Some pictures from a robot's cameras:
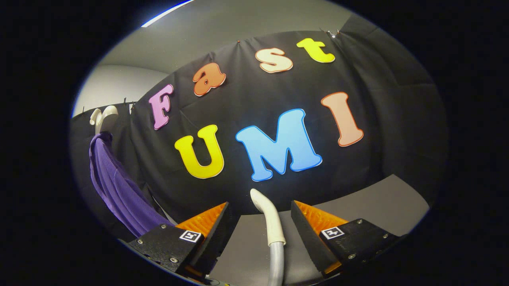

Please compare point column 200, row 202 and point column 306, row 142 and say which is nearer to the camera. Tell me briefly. Should be point column 306, row 142.
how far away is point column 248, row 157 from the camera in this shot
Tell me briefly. Roughly 63 cm.
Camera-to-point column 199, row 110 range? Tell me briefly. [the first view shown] Point column 199, row 110 sits about 65 cm away.
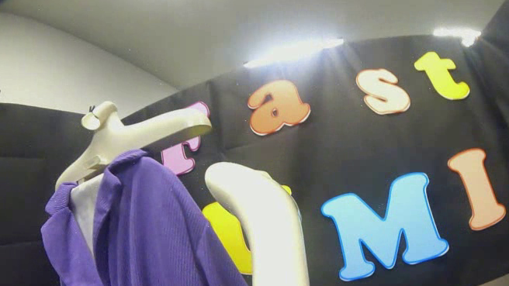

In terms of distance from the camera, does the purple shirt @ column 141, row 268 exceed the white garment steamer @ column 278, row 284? yes
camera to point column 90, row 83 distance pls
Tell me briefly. Depth: 173 cm.
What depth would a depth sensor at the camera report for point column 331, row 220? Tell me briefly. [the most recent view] Depth: 71 cm.
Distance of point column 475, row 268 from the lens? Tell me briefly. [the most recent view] Roughly 47 cm from the viewpoint.
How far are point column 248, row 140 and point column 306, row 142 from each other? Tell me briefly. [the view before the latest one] I'd say 27 cm.
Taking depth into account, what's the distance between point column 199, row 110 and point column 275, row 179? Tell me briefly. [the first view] My estimate is 59 cm.
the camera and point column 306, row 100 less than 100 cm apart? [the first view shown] yes
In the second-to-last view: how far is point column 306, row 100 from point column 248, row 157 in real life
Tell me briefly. The distance is about 42 cm.
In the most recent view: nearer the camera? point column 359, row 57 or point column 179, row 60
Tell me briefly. Point column 359, row 57.
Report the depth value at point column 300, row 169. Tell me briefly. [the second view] About 81 cm from the camera.
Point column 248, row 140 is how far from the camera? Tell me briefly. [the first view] Around 62 cm.
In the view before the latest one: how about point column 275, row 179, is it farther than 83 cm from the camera no
